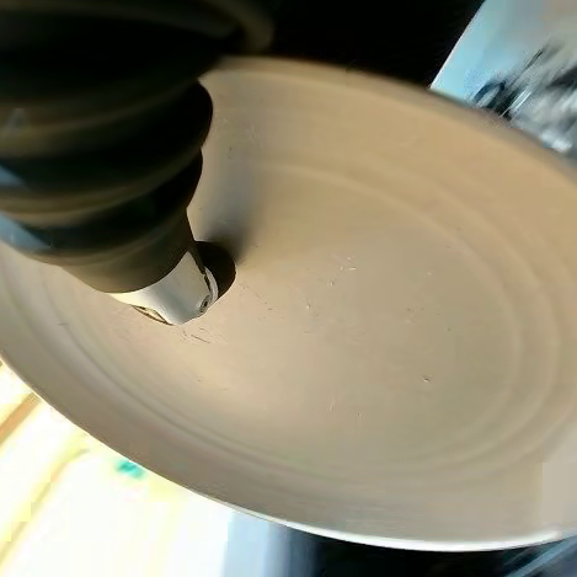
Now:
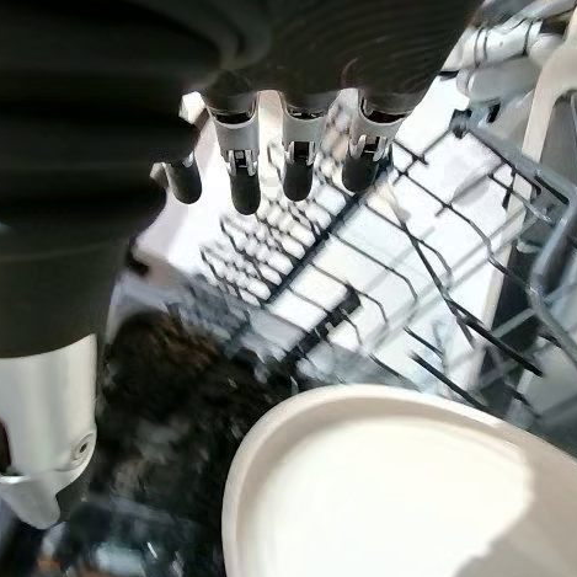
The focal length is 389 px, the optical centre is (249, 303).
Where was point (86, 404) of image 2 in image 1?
moved
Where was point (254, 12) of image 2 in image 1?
on the gripper
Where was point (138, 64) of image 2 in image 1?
on the gripper
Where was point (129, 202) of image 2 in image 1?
on the gripper
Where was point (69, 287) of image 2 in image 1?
on the gripper
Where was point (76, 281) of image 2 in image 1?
on the gripper
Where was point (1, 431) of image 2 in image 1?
on the gripper
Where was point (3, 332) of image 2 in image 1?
on the gripper
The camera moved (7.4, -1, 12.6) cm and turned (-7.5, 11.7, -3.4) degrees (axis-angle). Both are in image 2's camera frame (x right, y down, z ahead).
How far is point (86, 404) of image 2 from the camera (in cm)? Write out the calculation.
Same point in image 1: it moved, so can't triangulate
Depth ≈ 7.7 cm
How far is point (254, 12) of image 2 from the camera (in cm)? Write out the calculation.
Same point in image 1: it moves with the camera, so can't triangulate
Depth ≈ 5.6 cm
